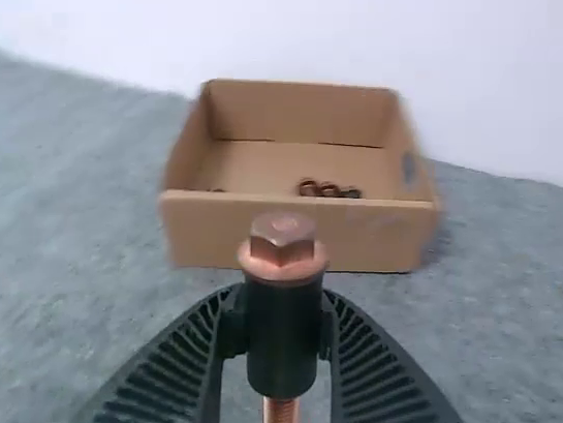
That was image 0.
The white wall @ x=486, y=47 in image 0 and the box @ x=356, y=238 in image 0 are 224 mm apart.
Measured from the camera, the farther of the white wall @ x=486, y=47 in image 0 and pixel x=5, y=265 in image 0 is the white wall @ x=486, y=47 in image 0.
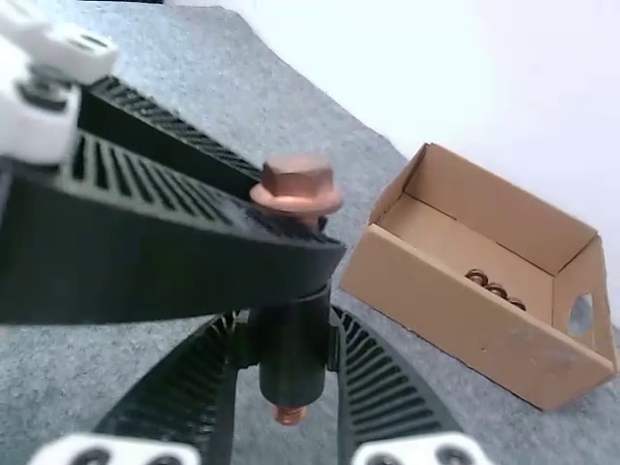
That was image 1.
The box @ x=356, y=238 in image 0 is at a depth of 333 mm.
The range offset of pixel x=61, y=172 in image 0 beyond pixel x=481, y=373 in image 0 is 146 mm.
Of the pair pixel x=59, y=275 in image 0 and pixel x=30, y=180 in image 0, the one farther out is pixel x=30, y=180 in image 0.
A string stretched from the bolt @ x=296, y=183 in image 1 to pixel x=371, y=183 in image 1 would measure 391 mm.
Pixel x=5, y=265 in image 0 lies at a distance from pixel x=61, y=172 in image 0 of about 114 mm.
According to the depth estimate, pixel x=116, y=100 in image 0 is 548 mm from the camera.
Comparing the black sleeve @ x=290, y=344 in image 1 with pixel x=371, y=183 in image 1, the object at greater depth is pixel x=371, y=183 in image 1.
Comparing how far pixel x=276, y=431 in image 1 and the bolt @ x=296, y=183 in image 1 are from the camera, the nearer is the bolt @ x=296, y=183 in image 1.
